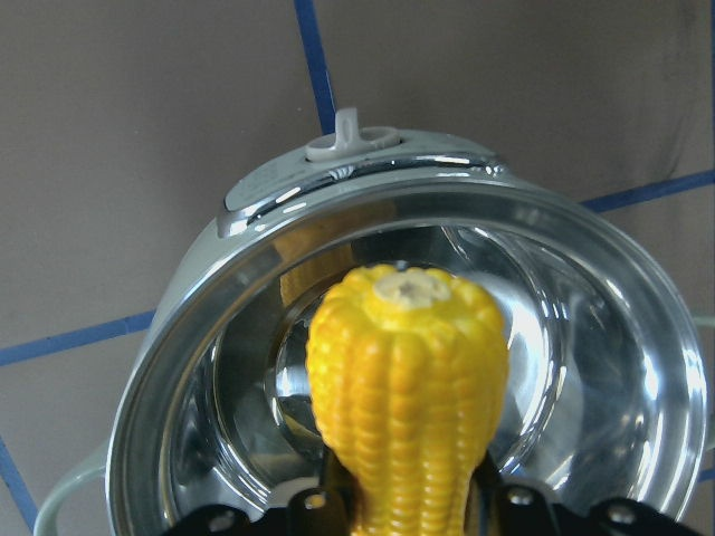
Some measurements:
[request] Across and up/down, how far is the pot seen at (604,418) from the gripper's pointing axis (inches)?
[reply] right: 4.1 inches, then down: 0.9 inches
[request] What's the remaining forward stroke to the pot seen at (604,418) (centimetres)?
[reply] 8.3 centimetres
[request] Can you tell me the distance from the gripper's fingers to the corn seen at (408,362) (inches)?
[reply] 2.6 inches
